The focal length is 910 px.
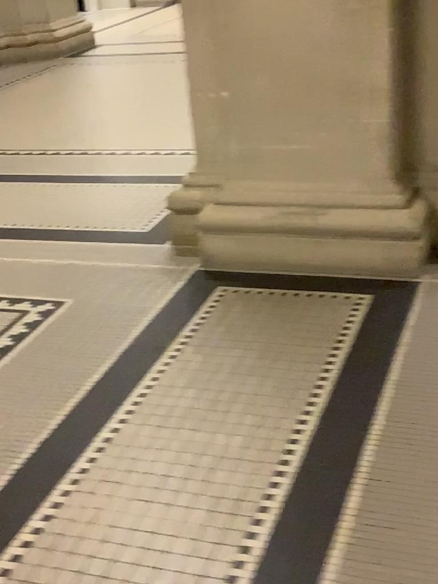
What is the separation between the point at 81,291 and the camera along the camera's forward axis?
2.90 metres

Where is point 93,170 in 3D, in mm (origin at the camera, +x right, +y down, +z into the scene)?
(-574, -556, 4156)

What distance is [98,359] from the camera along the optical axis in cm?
246

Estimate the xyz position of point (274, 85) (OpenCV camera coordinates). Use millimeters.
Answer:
(168, -630, 2756)

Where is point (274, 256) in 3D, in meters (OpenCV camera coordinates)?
(0.17, -0.11, 2.85)

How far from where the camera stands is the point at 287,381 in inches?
88.8

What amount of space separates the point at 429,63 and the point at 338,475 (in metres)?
1.40

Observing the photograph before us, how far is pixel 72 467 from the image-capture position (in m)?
2.00

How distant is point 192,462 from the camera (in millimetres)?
1968

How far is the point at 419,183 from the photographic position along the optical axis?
289 centimetres

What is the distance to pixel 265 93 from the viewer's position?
2.77 meters

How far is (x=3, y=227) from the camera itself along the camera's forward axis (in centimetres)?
355

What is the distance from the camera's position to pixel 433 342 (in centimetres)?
238

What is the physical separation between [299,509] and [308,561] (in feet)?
0.48
